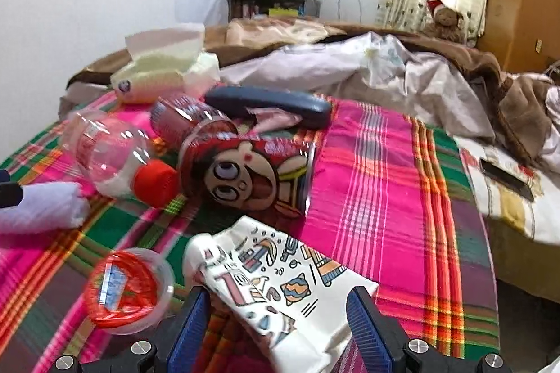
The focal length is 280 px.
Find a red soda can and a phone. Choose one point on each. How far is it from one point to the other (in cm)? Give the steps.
Red soda can: pixel (246, 172), depth ≈ 16.1 cm
Phone: pixel (493, 172), depth ≈ 46.6 cm
Gap in the image plane ≈ 50.7 cm
Depth gap = 46.6 − 16.1 = 30.5 cm
Straight-line distance = √(gap in the image plane² + depth gap²) = √(50.7² + 30.5²) = 59.2 cm
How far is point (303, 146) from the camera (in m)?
0.164
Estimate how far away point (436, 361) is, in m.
0.065
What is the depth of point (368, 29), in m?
1.082
